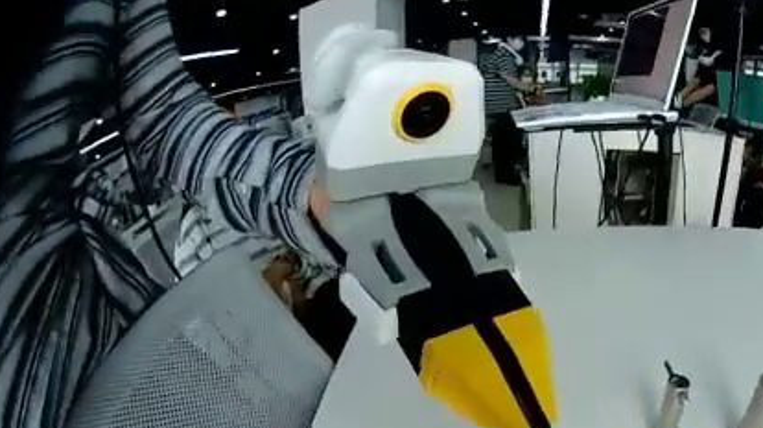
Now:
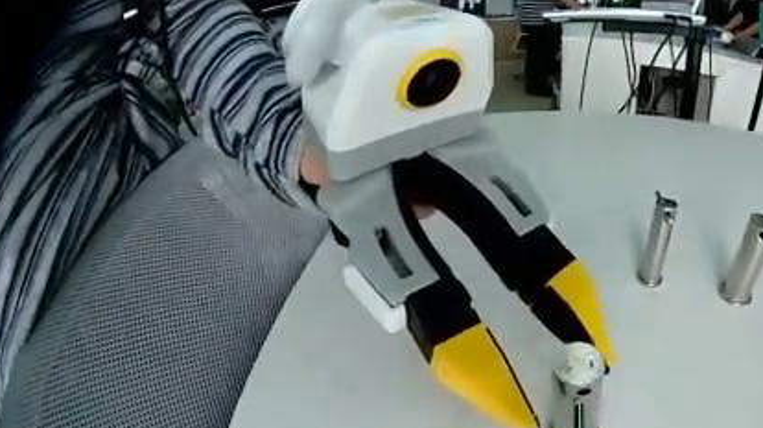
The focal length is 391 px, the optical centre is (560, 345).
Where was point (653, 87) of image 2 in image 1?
[618, 171]
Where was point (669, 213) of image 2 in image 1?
[683, 392]
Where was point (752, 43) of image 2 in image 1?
[712, 111]
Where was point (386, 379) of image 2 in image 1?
out of view
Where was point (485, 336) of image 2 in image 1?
moved
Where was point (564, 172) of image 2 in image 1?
[557, 314]
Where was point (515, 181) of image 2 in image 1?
moved
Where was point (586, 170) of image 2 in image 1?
[579, 310]
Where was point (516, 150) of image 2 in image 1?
hidden
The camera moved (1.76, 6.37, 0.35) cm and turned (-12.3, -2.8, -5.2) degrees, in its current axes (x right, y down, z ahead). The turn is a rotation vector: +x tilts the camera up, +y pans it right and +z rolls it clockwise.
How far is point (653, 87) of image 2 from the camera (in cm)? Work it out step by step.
Match in image 1: (618, 171)
Lens distortion: too large to triangulate
Depth: about 205.3 cm
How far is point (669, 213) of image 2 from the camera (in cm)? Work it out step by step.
Match in image 1: (683, 392)
Lens distortion: too large to triangulate
Depth: about 21.6 cm
